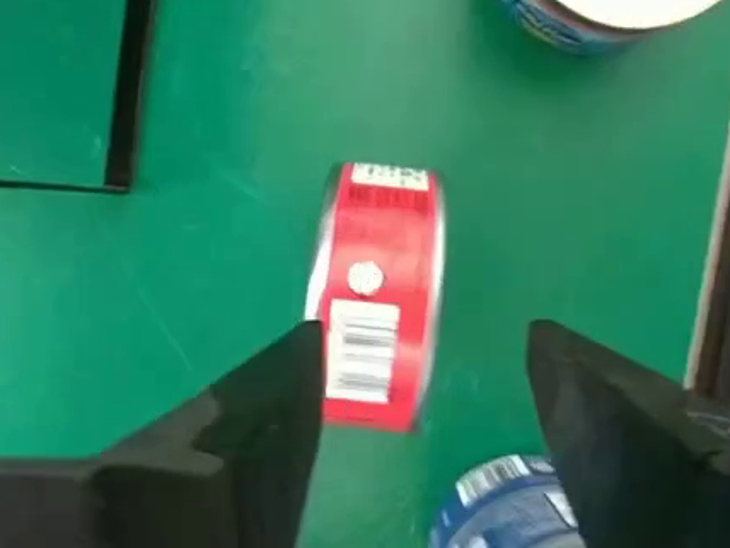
The red can @ 377,296 width, in mm? No need to be exact. Don't use digits.
Twenty-eight millimetres
How long is the red can @ 377,296 physically, in mm? No need to be exact. Don't use digits.
Seventy-three millimetres
Out of the blue-labelled can @ 510,506 and the red can @ 377,296, which is closer in?
The red can
